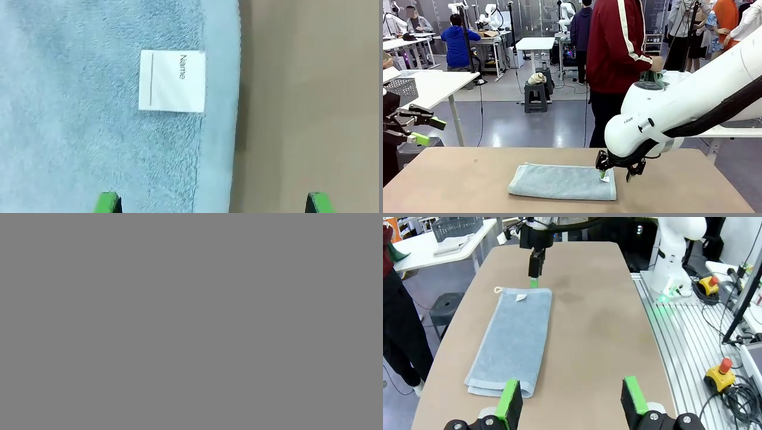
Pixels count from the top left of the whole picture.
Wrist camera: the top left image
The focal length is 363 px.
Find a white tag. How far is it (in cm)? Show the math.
Pixel: (173, 79)
Endpoints: (139, 81), (205, 81)
Size in pixels = 205 - 139 = 66 px
True size ≈ 3.5 cm
Depth = focal length * true size / size in pixels = 363 * 3.5 / 66 = 19.2 cm
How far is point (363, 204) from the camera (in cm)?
18.9
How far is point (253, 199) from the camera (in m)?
0.198
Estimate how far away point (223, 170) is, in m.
0.185
